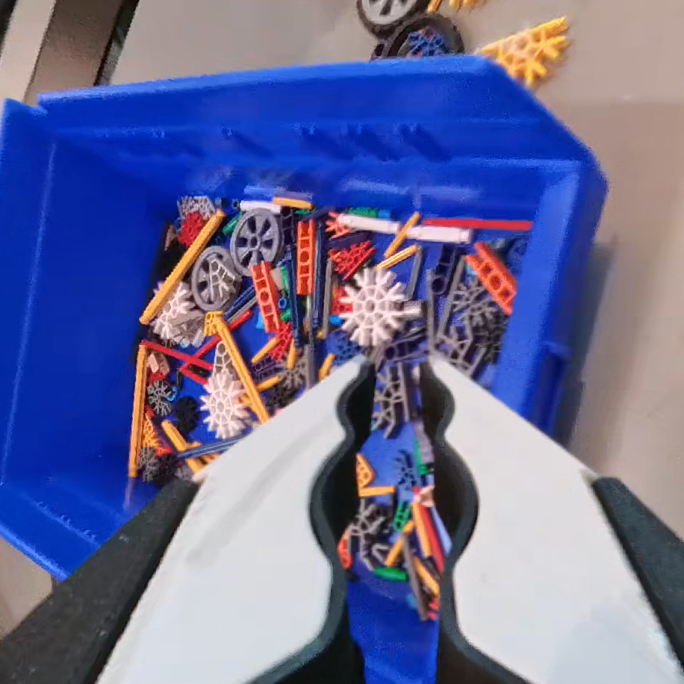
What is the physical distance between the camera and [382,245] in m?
0.311

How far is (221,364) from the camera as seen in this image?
0.363 m

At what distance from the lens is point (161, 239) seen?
40.8cm

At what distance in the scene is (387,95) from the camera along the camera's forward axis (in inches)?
8.03

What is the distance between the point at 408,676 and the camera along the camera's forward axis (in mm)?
210

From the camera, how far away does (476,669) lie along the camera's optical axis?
63mm

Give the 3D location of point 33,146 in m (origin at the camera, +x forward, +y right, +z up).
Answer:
(0.356, -0.159, 0.098)

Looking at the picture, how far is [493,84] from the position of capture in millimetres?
177

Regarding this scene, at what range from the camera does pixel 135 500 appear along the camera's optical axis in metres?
0.361

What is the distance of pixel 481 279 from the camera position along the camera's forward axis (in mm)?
264
